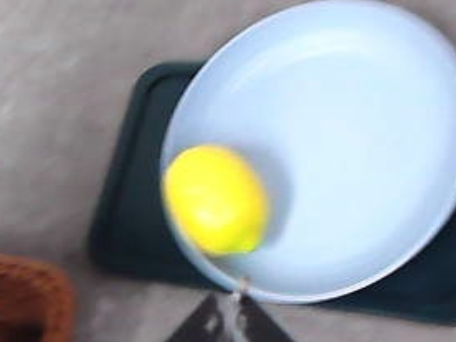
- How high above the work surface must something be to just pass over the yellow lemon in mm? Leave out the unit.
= 62
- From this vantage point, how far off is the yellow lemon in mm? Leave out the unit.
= 440
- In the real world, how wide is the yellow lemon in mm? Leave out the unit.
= 57
